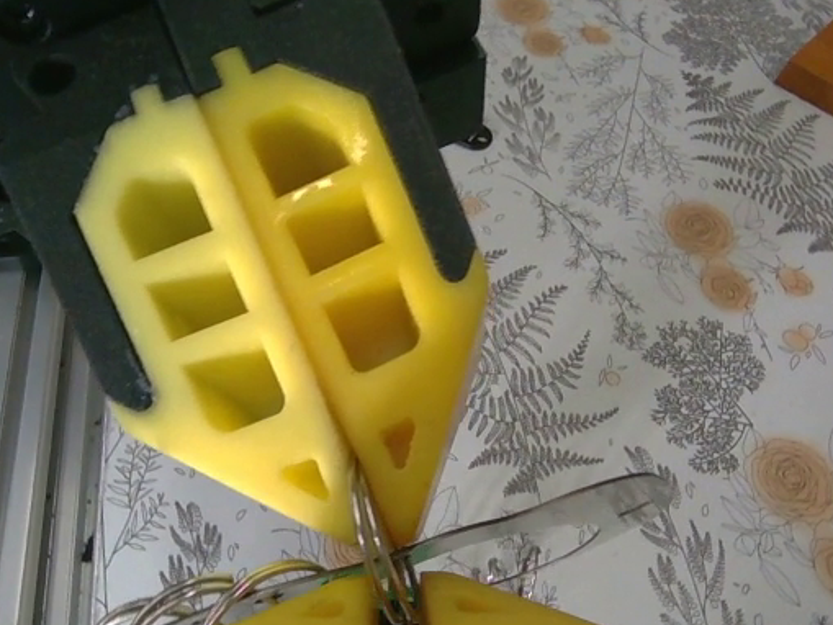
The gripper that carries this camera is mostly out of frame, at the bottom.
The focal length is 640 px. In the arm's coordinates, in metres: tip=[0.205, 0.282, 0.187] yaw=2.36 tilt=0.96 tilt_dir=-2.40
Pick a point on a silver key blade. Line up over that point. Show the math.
Silver key blade: pixel (621, 504)
Going straight down, the gripper lands at: (399, 604)
Offset right in the image ≈ 0.108 m
Offset up in the image ≈ 0.067 m
Image right, in the arm's axes = (cos(yaw), sin(yaw)) = (cos(2.36), sin(2.36)) = (-0.710, 0.704)
Image up, in the arm's axes = (-sin(yaw), cos(yaw)) = (-0.704, -0.710)
Move = offset right × image right + offset up × image up = 0.108 × (-0.710, 0.704) + 0.067 × (-0.704, -0.710) = (-0.124, 0.028) m
New position = tip + move = (0.205, 0.282) + (-0.124, 0.028) = (0.081, 0.310) m
Distance to move = √((-0.124)² + 0.028²) = 0.127 m
Lined up before moving (within 0.02 m)? 0.127 ≥ 0.02, so no
